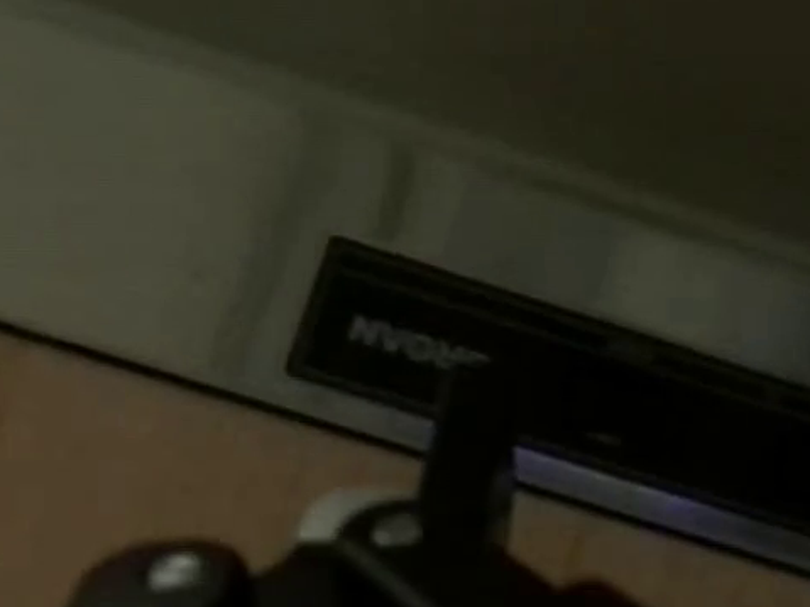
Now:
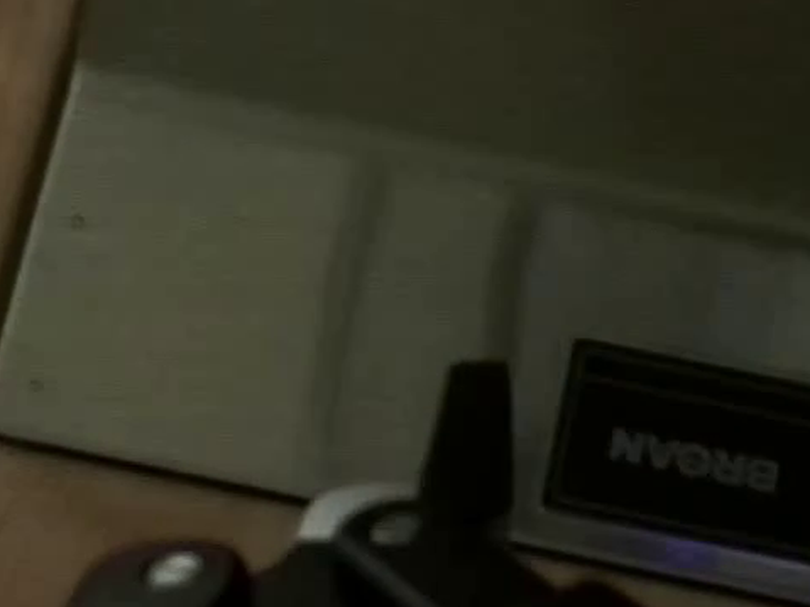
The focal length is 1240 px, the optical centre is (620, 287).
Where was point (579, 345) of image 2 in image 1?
[334, 241]
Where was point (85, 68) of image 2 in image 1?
out of view
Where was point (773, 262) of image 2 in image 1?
[508, 192]
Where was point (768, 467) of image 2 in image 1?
[481, 359]
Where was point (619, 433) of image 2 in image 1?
[359, 319]
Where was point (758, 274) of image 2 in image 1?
[494, 201]
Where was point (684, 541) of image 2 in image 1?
[404, 414]
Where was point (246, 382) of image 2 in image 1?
[38, 241]
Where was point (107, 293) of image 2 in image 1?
out of view
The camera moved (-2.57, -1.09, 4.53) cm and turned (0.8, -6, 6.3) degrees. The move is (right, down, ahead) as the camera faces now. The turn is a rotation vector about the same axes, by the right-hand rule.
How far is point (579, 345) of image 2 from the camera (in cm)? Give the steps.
Match in image 1: (334, 241)
Lens distortion: small
Corrected for the turn = (334, 241) rotated by (-0.8, 6, -6.3) degrees = (466, 283)
Shift in x = 466 - 579 = -113 px
Pixels from centre = 466 - 620 = -154 px
Depth = (focal length * move right - pixels from centre * move ahead) / shift = (1240 * (-2.57) - (-154) * 4.53) / (-113) = (-3186.8 - (-697.62)) / (-113) = -2489.18 / (-113) = 22.0 cm
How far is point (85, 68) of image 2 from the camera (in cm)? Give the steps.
Match in image 1: out of view, so can't triangulate
Depth: about 22.4 cm
